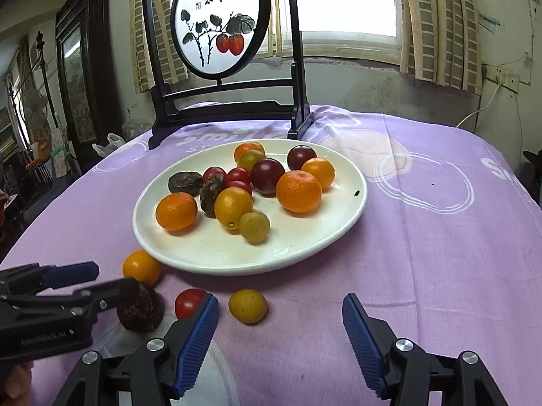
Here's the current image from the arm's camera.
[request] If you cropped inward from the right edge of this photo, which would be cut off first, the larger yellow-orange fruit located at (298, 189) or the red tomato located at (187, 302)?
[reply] the larger yellow-orange fruit
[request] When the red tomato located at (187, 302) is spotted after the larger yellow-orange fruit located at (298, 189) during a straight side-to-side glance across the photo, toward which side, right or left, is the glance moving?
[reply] left
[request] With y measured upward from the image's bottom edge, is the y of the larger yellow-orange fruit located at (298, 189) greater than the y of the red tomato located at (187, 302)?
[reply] yes
